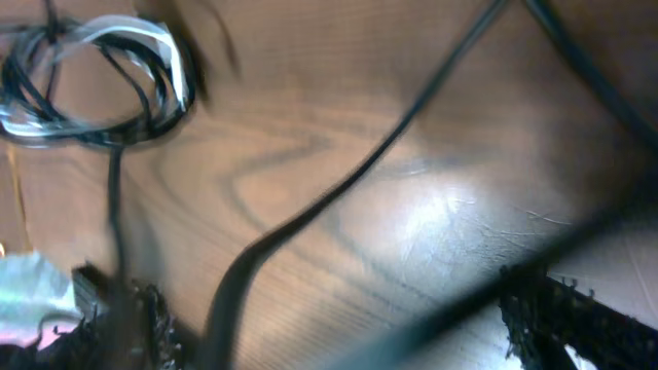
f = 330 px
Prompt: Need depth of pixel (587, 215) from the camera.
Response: roughly 4.8 inches

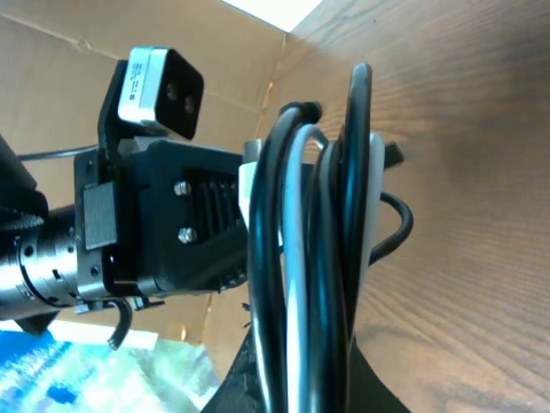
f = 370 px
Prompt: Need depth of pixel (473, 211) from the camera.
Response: roughly 11.2 inches

